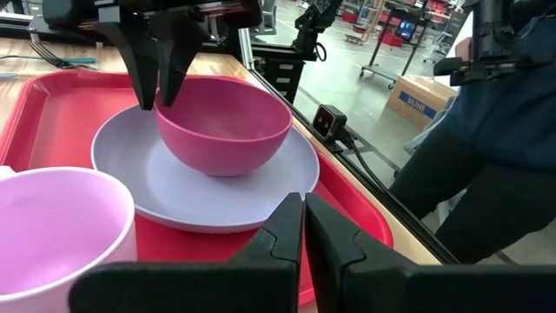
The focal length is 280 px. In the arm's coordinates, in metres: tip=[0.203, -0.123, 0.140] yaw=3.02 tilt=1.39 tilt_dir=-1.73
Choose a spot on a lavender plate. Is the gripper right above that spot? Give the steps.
Lavender plate: pixel (197, 203)
Spot straight below the gripper: below the image
Gap right in the image ≈ -0.072 m
Gap up in the image ≈ 0.144 m
Image right, in the arm's axes = (cos(yaw), sin(yaw)) = (cos(3.02), sin(3.02)) = (-0.993, 0.121)
Image up, in the arm's axes = (-sin(yaw), cos(yaw)) = (-0.121, -0.993)
Move = gap right × image right + gap up × image up = -0.072 × (-0.993, 0.121) + 0.144 × (-0.121, -0.993) = (0.054, -0.152) m
Goal = tip + move = (0.203, -0.123) + (0.054, -0.152) = (0.257, -0.275) m
Distance to move = √(0.054² + (-0.152)²) = 0.161 m
Lined up (within 0.02 m)? 0.161 ≥ 0.02, so no
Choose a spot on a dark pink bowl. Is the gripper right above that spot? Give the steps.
Dark pink bowl: pixel (224, 125)
Spot straight below the gripper: below the image
Gap right in the image ≈ -0.069 m
Gap up in the image ≈ 0.266 m
Image right, in the arm's axes = (cos(yaw), sin(yaw)) = (cos(3.02), sin(3.02)) = (-0.993, 0.121)
Image up, in the arm's axes = (-sin(yaw), cos(yaw)) = (-0.121, -0.993)
Move = gap right × image right + gap up × image up = -0.069 × (-0.993, 0.121) + 0.266 × (-0.121, -0.993) = (0.036, -0.272) m
Goal = tip + move = (0.203, -0.123) + (0.036, -0.272) = (0.239, -0.395) m
Distance to move = √(0.036² + (-0.272)²) = 0.274 m
Lined up (within 0.02 m)? 0.274 ≥ 0.02, so no
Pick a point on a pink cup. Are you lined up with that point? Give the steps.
Pink cup: pixel (68, 209)
Spot straight below the gripper: below the image
Gap right in the image ≈ -0.140 m
Gap up in the image ≈ 0.058 m
Image right, in the arm's axes = (cos(yaw), sin(yaw)) = (cos(3.02), sin(3.02)) = (-0.993, 0.121)
Image up, in the arm's axes = (-sin(yaw), cos(yaw)) = (-0.121, -0.993)
Move = gap right × image right + gap up × image up = -0.140 × (-0.993, 0.121) + 0.058 × (-0.121, -0.993) = (0.132, -0.075) m
Goal = tip + move = (0.203, -0.123) + (0.132, -0.075) = (0.335, -0.198) m
Distance to move = √(0.132² + (-0.075)²) = 0.152 m
Lined up (within 0.02 m)? 0.152 ≥ 0.02, so no
